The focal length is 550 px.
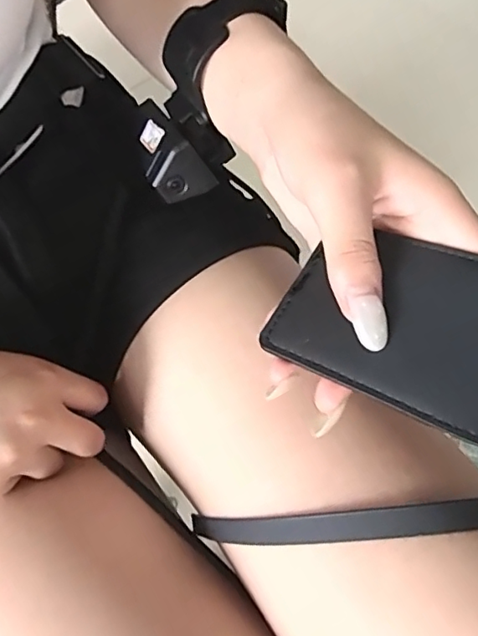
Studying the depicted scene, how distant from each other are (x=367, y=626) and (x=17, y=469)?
0.554ft

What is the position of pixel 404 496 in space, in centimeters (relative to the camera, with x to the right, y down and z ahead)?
(6.1, 6.6, 20.0)

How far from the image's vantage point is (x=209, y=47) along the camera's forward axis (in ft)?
0.850

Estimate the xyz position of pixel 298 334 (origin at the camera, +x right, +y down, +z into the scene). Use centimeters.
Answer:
(2.2, 0.6, 19.8)

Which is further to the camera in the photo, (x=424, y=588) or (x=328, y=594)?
(x=328, y=594)

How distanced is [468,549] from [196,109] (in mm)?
234

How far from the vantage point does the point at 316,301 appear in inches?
7.99

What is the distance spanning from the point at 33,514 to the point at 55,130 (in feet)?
0.702

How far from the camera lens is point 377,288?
0.186 meters

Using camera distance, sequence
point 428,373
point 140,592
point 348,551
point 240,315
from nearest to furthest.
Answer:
point 428,373, point 348,551, point 140,592, point 240,315

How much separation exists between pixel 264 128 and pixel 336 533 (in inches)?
6.53

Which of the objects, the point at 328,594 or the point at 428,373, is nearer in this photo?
the point at 428,373

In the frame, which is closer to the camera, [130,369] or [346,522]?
[346,522]

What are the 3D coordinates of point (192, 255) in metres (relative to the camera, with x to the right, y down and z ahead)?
(-0.028, -0.039, 0.348)

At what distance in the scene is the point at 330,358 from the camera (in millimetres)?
189

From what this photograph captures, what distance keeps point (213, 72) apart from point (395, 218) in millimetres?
120

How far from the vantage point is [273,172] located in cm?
24.2

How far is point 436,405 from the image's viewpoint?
0.561 feet

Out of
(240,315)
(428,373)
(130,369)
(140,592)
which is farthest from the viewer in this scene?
(130,369)

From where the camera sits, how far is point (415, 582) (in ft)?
0.598

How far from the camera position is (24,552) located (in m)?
0.249

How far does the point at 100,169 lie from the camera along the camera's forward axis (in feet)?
1.110

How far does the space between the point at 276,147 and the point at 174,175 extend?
81 millimetres
